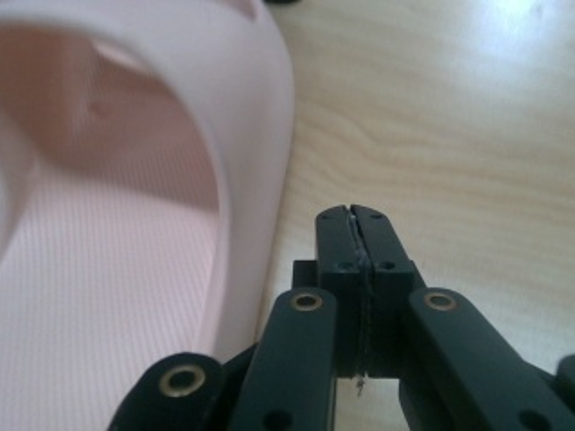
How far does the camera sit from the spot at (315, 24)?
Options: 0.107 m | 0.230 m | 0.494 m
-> 0.230 m
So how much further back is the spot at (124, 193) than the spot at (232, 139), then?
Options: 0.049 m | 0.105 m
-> 0.049 m
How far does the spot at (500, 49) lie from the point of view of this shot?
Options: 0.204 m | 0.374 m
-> 0.204 m
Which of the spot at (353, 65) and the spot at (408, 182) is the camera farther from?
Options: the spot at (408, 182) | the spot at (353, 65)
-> the spot at (353, 65)
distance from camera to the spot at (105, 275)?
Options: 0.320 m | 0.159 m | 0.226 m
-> 0.159 m
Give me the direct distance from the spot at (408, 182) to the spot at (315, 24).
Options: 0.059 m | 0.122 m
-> 0.122 m
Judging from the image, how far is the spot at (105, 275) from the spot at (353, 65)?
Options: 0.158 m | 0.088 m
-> 0.158 m
